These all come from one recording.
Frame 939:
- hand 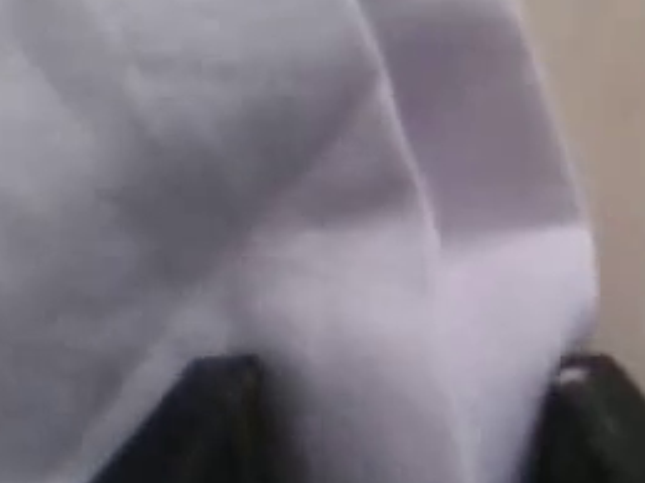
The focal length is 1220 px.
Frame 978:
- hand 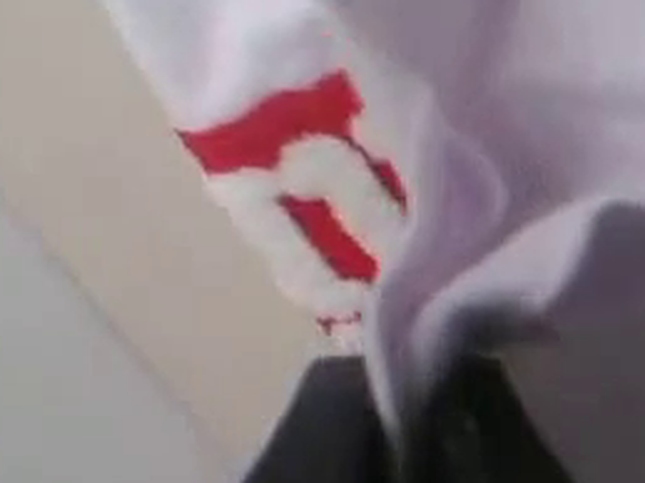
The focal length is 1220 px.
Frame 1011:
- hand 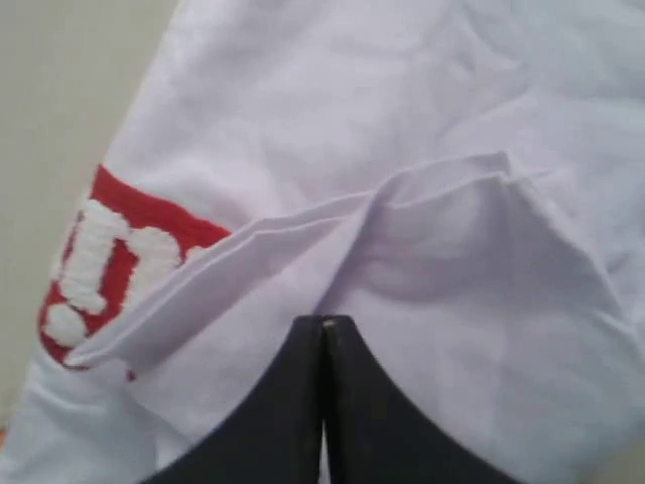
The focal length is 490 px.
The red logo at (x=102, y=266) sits 0.198 metres from the camera.
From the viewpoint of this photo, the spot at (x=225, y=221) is 0.179 metres away.
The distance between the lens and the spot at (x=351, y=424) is 0.073 metres.
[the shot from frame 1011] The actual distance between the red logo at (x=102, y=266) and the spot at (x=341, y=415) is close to 0.151 metres.
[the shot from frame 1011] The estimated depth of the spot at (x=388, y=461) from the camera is 0.062 metres.
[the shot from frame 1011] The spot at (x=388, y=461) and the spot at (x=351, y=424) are 0.011 metres apart.
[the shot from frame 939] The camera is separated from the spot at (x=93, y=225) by 0.123 metres.
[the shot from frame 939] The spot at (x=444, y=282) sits 0.121 metres from the camera.
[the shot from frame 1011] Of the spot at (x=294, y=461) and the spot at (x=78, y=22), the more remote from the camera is the spot at (x=78, y=22).
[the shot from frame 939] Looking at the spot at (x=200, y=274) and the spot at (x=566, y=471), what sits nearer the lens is the spot at (x=566, y=471).
